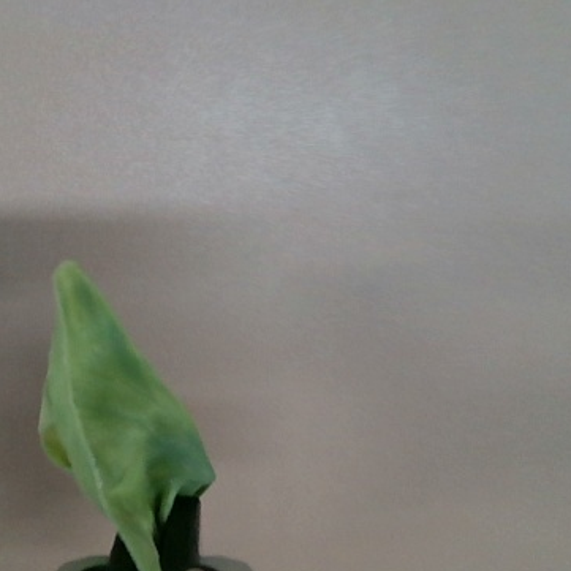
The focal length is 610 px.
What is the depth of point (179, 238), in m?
0.249
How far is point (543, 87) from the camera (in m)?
0.248
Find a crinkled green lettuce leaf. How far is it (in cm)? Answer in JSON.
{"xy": [113, 427], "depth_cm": 14.3}
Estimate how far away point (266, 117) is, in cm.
24.3
